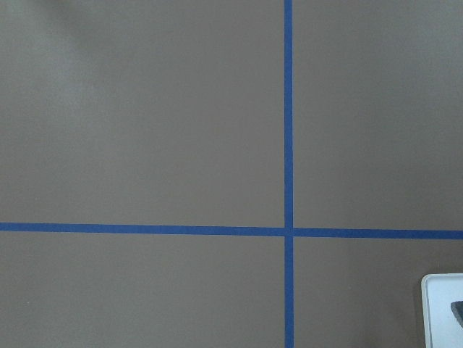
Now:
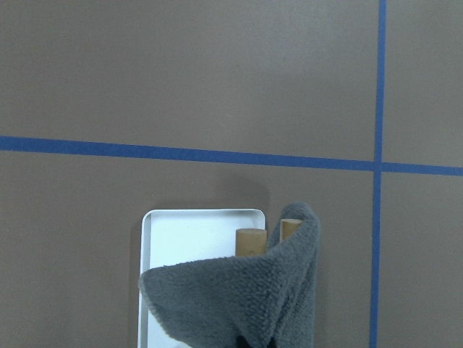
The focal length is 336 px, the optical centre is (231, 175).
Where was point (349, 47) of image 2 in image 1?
out of view
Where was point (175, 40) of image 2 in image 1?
[445, 154]
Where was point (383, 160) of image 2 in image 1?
out of view
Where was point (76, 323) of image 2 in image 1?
out of view
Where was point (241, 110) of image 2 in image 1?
out of view
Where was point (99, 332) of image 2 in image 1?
out of view
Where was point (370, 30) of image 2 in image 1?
out of view
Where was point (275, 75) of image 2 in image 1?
out of view
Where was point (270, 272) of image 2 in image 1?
out of view
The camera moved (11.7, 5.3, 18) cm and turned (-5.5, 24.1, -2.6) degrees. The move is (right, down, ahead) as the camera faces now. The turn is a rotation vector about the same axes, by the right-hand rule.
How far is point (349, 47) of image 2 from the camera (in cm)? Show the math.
Match in image 1: out of view, so can't triangulate
Estimated depth: about 34.4 cm
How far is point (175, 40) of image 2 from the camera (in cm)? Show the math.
Match in image 1: (445, 154)
Lens distortion: small
Corrected for the turn = (445, 154) rotated by (5.5, -24.1, 2.6) degrees = (283, 132)
Parallax in x = 283 - 175 = 108 px
Pixels from centre = 283 - 231 = 52 px
Depth = (focal length * move right - pixels from centre * move ahead) / parallax = (336 * 11.7 - 52 * 18) / 108 = (3931.2 - 936) / 108 = 2995.2 / 108 = 27.7 cm
